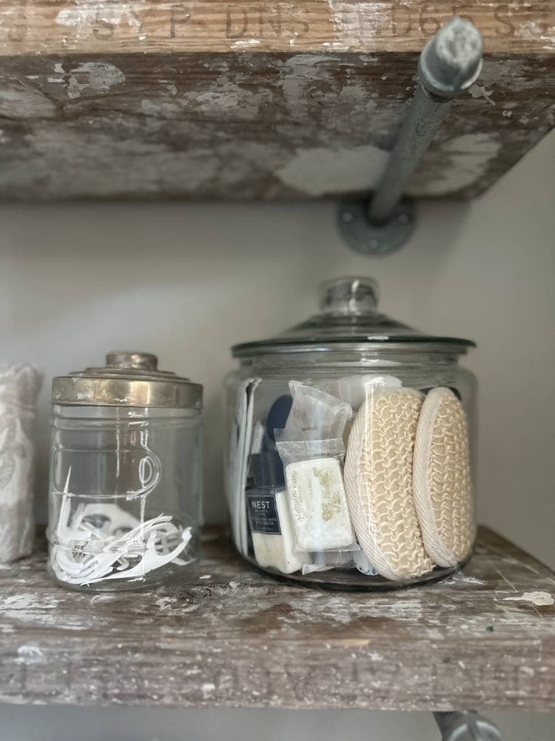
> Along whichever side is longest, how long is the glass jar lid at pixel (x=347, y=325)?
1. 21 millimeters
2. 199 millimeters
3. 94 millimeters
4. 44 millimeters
2. 199 millimeters
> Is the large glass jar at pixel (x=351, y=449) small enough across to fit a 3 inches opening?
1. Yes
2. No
2. No
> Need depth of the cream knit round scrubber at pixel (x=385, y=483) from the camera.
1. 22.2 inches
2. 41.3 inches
1. 22.2 inches
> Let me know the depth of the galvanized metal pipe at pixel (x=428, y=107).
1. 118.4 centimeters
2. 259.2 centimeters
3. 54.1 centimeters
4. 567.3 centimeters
3. 54.1 centimeters
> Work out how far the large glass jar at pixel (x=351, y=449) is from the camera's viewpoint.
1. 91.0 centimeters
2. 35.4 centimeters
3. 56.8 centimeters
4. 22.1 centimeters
3. 56.8 centimeters
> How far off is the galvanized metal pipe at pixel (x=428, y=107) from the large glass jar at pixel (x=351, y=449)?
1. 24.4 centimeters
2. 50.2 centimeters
1. 24.4 centimeters
